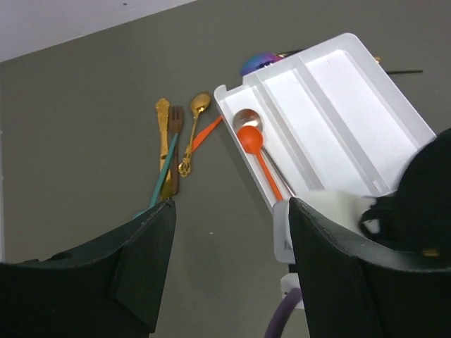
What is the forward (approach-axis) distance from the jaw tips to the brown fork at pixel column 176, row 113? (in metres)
about 0.302 m
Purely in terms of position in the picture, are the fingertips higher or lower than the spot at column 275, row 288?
higher
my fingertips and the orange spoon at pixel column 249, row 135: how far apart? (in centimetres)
about 29.1 cm
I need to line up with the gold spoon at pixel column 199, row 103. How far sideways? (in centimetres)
5.5 cm left
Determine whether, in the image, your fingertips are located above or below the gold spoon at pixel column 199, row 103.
below
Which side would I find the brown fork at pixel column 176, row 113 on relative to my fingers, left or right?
left
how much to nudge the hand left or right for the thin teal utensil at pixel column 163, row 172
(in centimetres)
10.7 cm left
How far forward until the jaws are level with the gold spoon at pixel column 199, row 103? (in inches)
about 12.5 in
